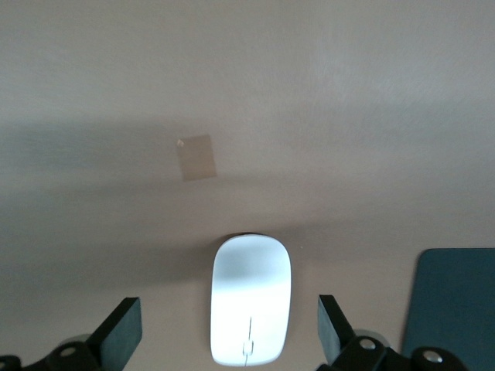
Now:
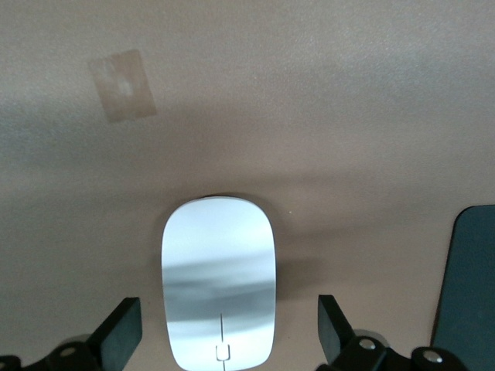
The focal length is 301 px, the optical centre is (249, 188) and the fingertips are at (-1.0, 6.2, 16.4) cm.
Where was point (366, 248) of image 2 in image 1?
[354, 276]
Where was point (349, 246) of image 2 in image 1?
[342, 274]
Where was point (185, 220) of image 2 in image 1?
[231, 250]
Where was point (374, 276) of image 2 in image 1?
[359, 296]
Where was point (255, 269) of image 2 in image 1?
[276, 287]
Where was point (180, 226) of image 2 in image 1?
[228, 254]
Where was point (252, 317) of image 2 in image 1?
[271, 322]
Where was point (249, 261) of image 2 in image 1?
[273, 281]
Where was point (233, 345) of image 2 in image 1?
[256, 342]
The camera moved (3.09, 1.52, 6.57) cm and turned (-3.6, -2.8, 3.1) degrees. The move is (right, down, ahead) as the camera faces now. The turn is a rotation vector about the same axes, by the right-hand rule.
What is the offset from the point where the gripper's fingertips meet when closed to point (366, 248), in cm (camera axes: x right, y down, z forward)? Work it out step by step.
In image 1: (354, 276)
Lens distortion: small
Without the rotation = (354, 276) rotated by (3.6, 2.8, -3.1) degrees = (373, 251)
Parallax in x = 373 − 366 = 7 px, too small to triangulate
Depth by eye ≈ 17.8 cm
Right of the camera = (x − centre x) × depth / focal length = (366 − 249) × 17.8 / 301 = 6.9 cm
Down from the camera = (y − centre y) × depth / focal length = (248 − 188) × 17.8 / 301 = 3.5 cm
Offset = (right, down, depth) − fingertips = (6.9, 3.5, 17.8) − (-1.0, 6.2, 16.4) = (7.9, -2.7, 1.4) cm
Between the fingers? no
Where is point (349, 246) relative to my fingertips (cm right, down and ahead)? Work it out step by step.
In image 1: (342, 274)
Lens distortion: small, but the point shifts too little to triangulate reliably
Depth by eye ≈ 17.7 cm
Right of the camera = (x − centre x) × depth / focal length = (349 − 249) × 17.7 / 301 = 5.9 cm
Down from the camera = (y − centre y) × depth / focal length = (246 − 188) × 17.7 / 301 = 3.4 cm
Offset = (right, down, depth) − fingertips = (5.9, 3.4, 17.7) − (-1.0, 6.2, 16.4) = (6.9, -2.8, 1.3) cm
Between the fingers? no
